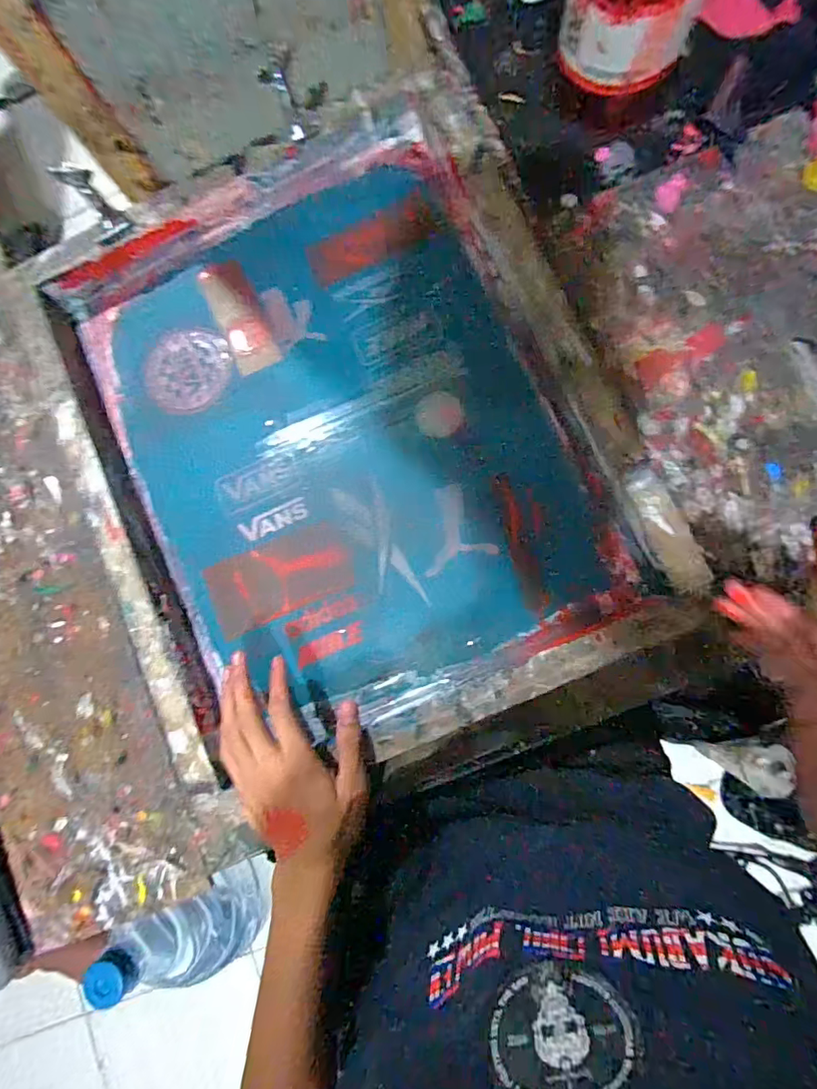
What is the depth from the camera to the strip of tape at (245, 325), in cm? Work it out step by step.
Edges: (215, 265), (263, 369)
True size across the view ≈ 11.3 cm
Size in the image = √((263 − 215)² + (369 − 265)²) = 115 px
Focal length ≈ 500 px
Depth = focal length × true size / size in the image = 500 × 11.3 / 115 = 49.1 cm
